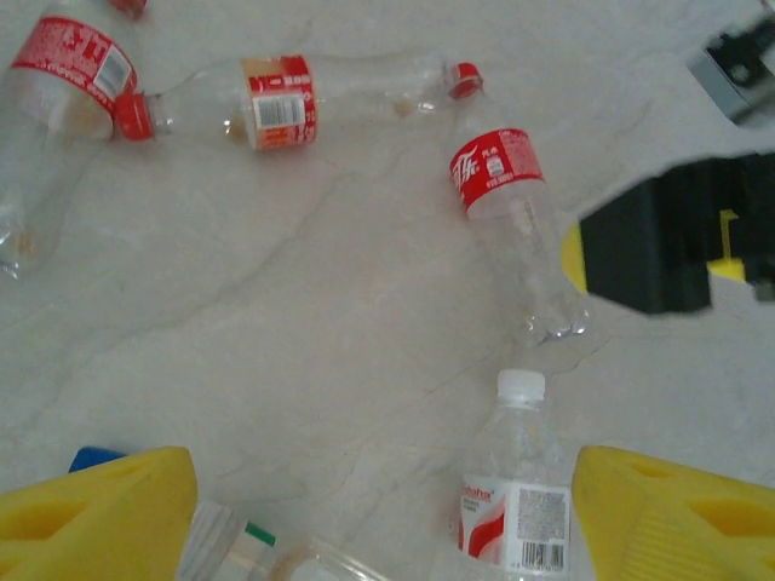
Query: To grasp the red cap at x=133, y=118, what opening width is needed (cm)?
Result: ~2.1 centimeters.
